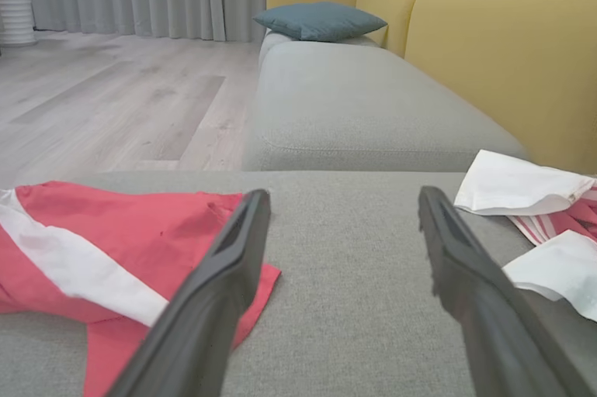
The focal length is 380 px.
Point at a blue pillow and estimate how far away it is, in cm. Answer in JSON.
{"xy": [322, 21], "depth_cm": 167.3}
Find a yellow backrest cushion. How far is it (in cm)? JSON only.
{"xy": [595, 58], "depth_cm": 65.7}
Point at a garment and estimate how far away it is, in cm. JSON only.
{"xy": [88, 256], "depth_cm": 25.9}
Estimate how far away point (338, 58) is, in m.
1.26
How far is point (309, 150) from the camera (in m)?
0.66
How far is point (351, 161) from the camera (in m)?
0.66
